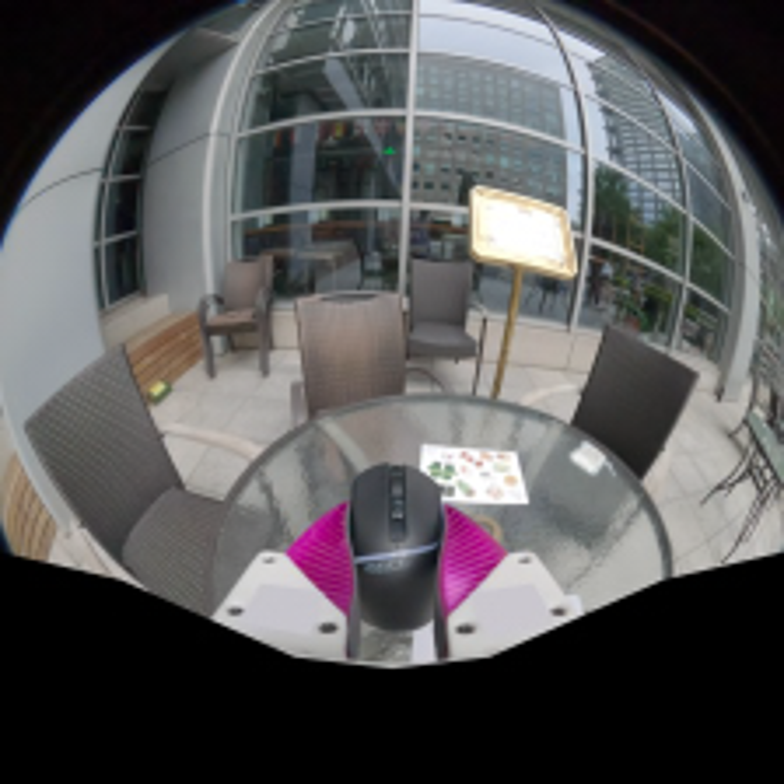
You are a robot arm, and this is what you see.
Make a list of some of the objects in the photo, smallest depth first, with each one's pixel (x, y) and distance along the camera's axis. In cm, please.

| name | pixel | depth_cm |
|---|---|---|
| white printed paper sheet | [463, 474] | 59.2 |
| gold sign stand | [512, 232] | 96.1 |
| brown wicker chair | [635, 397] | 97.8 |
| brown wicker chair | [351, 341] | 138.4 |
| yellow-green object | [155, 390] | 207.6 |
| wooden bench | [166, 348] | 224.3 |
| brown wicker chair | [439, 292] | 245.5 |
| brown wicker chair | [246, 302] | 267.2 |

